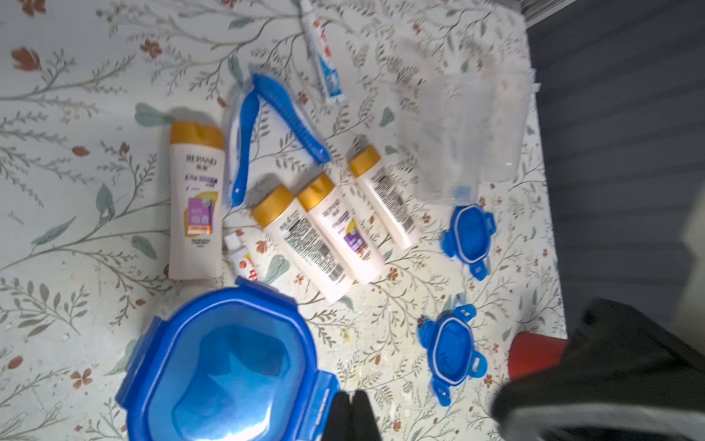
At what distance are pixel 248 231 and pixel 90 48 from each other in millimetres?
176

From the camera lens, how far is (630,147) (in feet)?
1.862

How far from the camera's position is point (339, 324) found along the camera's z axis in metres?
0.349

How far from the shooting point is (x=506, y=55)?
0.581 m

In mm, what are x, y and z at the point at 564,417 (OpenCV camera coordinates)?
(69, 60, 108)

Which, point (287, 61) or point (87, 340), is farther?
point (287, 61)

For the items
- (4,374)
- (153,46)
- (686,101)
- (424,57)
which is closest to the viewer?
(4,374)

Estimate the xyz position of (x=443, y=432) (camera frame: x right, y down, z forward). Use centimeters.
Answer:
(11.7, 25.7, 42.3)

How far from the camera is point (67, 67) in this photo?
0.772ft

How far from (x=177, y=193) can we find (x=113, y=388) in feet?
0.464

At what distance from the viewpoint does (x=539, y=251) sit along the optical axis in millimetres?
591

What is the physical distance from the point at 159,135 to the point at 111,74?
0.053 meters

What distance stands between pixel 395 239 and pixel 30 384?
327mm

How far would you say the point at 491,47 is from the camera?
0.556 metres

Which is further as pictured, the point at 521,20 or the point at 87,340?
the point at 521,20

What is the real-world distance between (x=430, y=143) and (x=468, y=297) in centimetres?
21.3

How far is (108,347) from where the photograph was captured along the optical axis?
0.774 ft

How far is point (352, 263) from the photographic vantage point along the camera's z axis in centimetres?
34.1

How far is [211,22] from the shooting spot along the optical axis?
296 millimetres

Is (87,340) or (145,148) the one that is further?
(145,148)

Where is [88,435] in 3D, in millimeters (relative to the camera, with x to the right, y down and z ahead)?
(-187, 142, 226)

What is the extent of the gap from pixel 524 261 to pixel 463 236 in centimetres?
16.9

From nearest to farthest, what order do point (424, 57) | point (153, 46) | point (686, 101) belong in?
point (153, 46) → point (424, 57) → point (686, 101)
